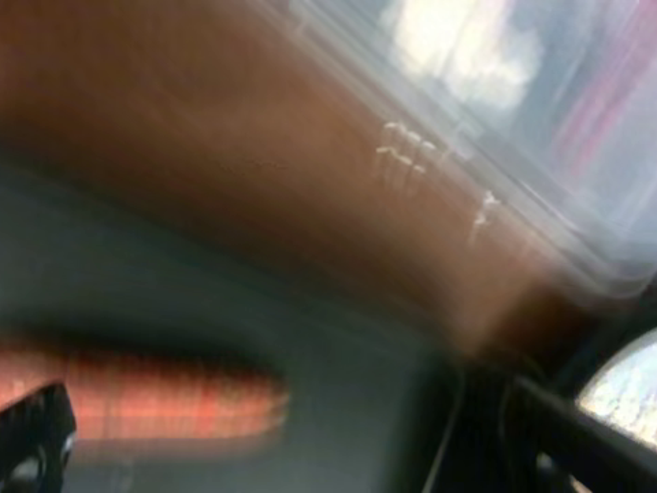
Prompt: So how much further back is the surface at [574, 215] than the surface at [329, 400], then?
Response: 53 millimeters

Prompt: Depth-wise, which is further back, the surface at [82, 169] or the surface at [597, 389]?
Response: The surface at [597, 389]

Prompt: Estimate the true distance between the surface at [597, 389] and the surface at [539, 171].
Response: 114 millimeters

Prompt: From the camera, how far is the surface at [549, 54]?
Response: 257 millimeters

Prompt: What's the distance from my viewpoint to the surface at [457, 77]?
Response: 235 millimeters

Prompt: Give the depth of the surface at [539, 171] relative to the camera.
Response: 243 millimeters

